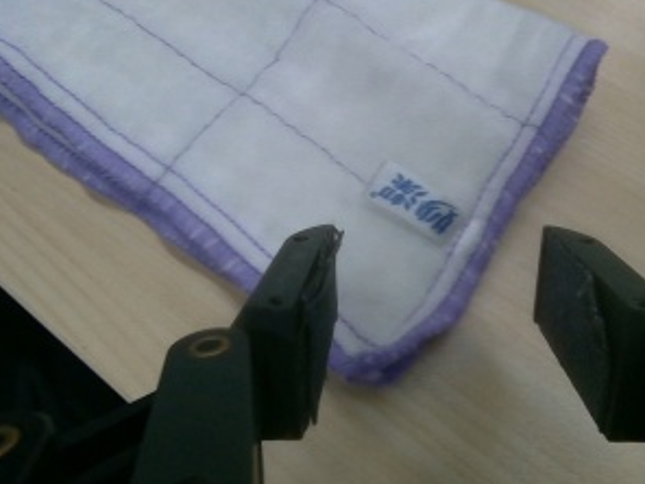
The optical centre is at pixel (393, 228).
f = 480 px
I need the 3D location of the small printed label in the camera's coordinate frame (x forward, y left, z up). What is it in centimeters?
(14.7, -0.3, 1.1)
Estimate the offset from the camera to the purple hem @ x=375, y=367 in centimeters, expressed along x forward, y left, z up.
(12.4, 0.5, -3.6)
